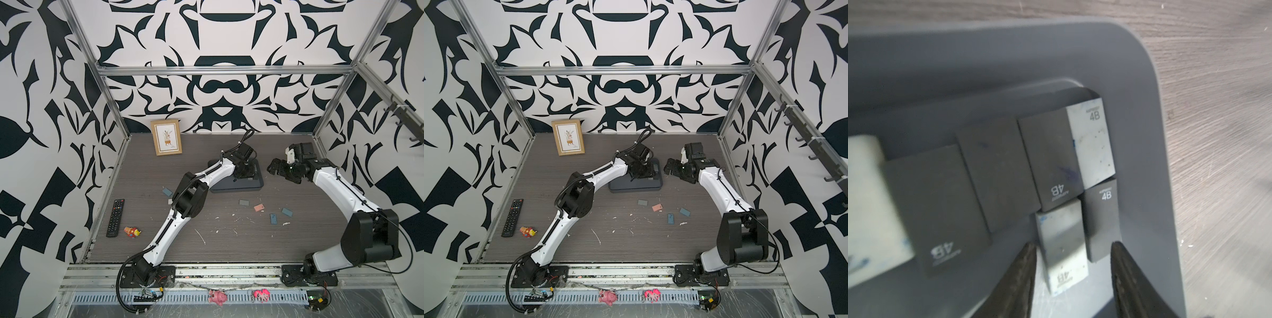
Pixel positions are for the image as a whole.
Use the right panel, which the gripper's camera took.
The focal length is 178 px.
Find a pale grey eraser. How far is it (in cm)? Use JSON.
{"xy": [1063, 248], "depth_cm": 8.8}
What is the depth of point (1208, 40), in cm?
16.6
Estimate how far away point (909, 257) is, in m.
0.063
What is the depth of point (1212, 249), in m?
0.208
